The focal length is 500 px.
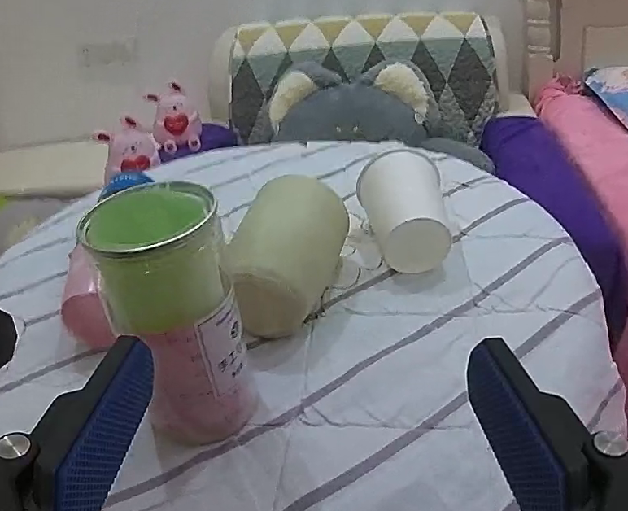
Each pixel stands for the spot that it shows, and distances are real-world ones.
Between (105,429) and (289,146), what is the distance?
22.73 inches

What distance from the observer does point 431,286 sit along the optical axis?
1.185 ft

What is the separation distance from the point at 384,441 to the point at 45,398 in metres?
0.22

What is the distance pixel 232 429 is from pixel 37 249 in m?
0.33

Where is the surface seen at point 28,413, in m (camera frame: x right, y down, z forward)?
(-0.184, 0.106, 0.278)

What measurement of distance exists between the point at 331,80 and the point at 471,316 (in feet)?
2.85

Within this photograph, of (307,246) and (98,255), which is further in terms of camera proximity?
(307,246)

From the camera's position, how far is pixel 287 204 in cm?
35.1

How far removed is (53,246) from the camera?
0.47 meters

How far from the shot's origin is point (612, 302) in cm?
64.1

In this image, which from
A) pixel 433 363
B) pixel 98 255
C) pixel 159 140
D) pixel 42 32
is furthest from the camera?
pixel 42 32

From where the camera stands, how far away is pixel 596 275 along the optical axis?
63.5cm

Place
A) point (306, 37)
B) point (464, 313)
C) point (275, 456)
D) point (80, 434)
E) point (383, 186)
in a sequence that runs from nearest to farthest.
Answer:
point (80, 434) < point (275, 456) < point (464, 313) < point (383, 186) < point (306, 37)

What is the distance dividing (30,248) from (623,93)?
47.16 inches

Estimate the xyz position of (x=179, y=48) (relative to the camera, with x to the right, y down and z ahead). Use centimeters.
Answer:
(-40.9, -62.2, 139.2)

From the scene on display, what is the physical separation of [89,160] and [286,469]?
4.773 feet

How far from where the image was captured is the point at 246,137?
1.23 meters

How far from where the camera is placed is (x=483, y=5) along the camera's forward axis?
116.1 cm

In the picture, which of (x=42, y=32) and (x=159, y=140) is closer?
(x=159, y=140)

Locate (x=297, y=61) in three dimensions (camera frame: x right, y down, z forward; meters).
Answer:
(-0.040, -0.473, 1.166)

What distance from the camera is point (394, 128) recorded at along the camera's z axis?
3.391 feet

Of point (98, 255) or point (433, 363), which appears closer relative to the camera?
point (98, 255)

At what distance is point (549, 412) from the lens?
0.09 metres
